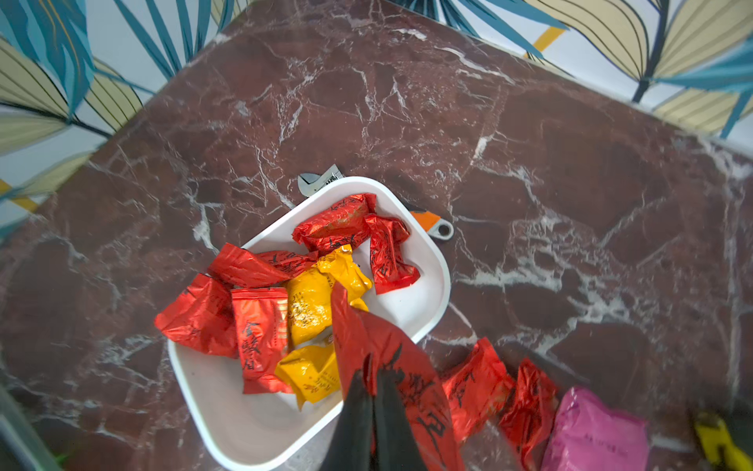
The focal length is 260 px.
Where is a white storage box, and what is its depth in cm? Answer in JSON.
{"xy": [255, 429], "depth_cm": 25.2}
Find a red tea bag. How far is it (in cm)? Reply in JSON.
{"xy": [395, 275], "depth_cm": 28.1}
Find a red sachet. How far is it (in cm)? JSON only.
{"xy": [197, 322], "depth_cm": 23.1}
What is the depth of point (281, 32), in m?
0.44
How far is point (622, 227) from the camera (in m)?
0.31
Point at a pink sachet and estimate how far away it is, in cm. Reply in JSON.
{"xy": [597, 440], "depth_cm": 22.0}
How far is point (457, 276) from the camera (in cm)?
30.2
